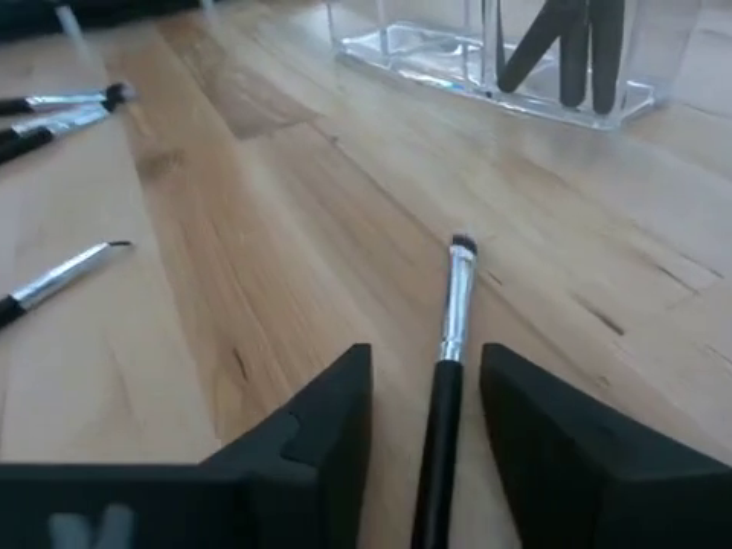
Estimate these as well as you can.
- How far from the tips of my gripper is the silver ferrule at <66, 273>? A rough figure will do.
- Approximately 13 cm
